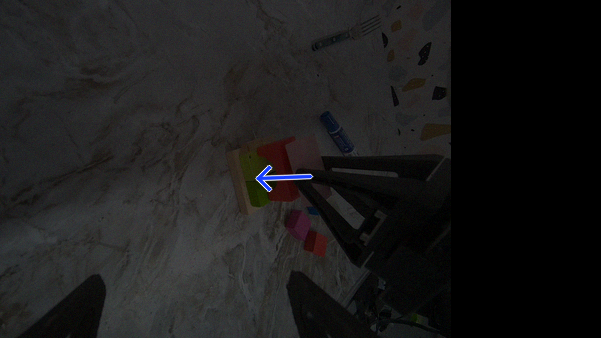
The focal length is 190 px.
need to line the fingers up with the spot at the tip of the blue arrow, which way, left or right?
Right.

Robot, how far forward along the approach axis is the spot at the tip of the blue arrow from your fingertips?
13.2 cm.

